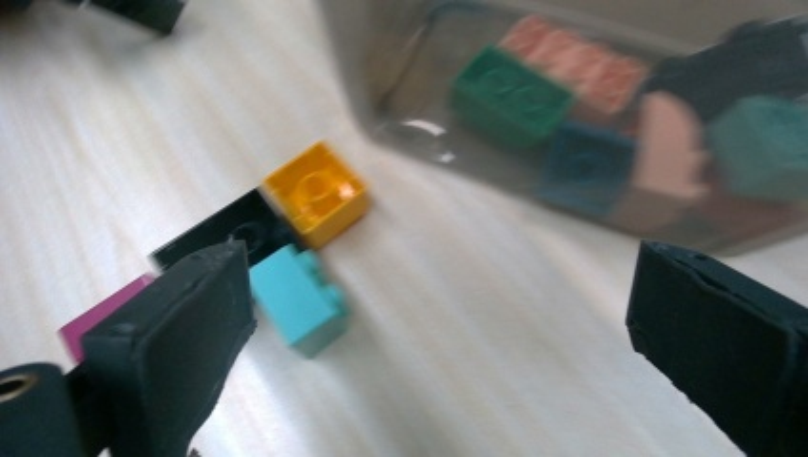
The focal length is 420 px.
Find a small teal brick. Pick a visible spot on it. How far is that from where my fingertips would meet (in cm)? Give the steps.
Where the fingertips would meet: at (435, 252), depth ≈ 11.2 cm
Small teal brick: at (302, 301), depth ≈ 14.0 cm
Forward = object depth - fingertip depth = 14.0 - 11.2 = 2.8 cm
Right of the fingertips ≈ -4.3 cm
Down from the fingertips ≈ 1.8 cm
Total distance = √(forward² + right² + down²) = √(2.8² + (-4.3)² + 1.8²) = 5.4 cm
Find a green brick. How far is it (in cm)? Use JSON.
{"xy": [759, 132], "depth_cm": 14.8}
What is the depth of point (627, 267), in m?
0.180
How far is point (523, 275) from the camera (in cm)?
17.8
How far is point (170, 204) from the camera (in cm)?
19.0
